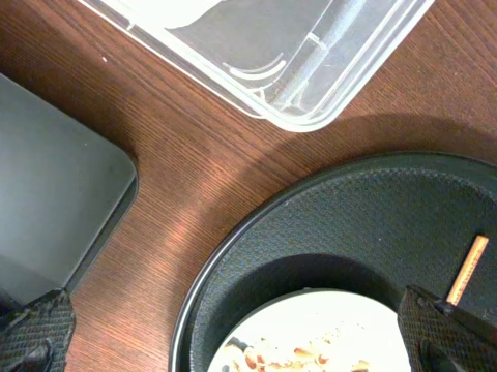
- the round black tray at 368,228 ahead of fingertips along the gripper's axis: 159 mm
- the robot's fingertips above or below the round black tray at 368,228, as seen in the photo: below
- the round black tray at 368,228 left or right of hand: right
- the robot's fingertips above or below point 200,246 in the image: below
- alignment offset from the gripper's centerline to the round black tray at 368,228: 105 mm right / 78 mm down
